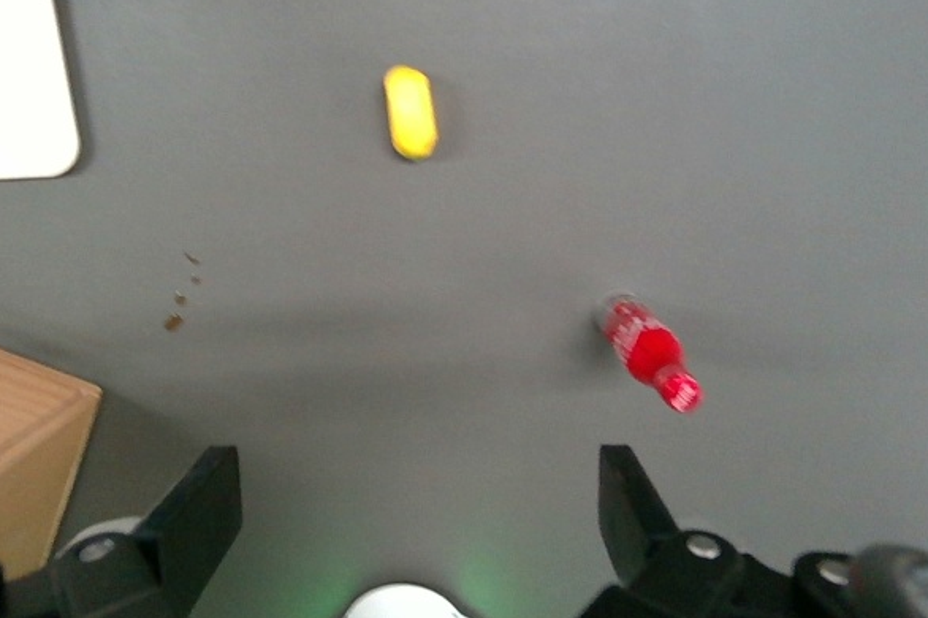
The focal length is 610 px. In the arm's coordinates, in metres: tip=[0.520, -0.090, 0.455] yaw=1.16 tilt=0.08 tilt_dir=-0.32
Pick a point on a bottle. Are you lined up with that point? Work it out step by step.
Bottle: at (645, 343)
Spot straight below the gripper: (439, 206)
Gap right in the image ~ 0.170 m
Gap up in the image ~ -0.099 m
Image right, in the arm's axes = (cos(yaw), sin(yaw)) = (cos(1.16), sin(1.16)) = (0.399, 0.917)
Image up, in the arm's axes = (-sin(yaw), cos(yaw)) = (-0.917, 0.399)
Move = gap right * image right + gap up * image up = 0.170 * (0.399, 0.917) + (-0.099) * (-0.917, 0.399) = (0.159, 0.116) m
Goal = tip + move = (0.520, -0.090) + (0.159, 0.116) = (0.679, 0.026) m
Distance to move = sqrt(0.159**2 + 0.116**2) = 0.197 m
Lined up (within 0.02 m)? 0.197 >= 0.02, so no
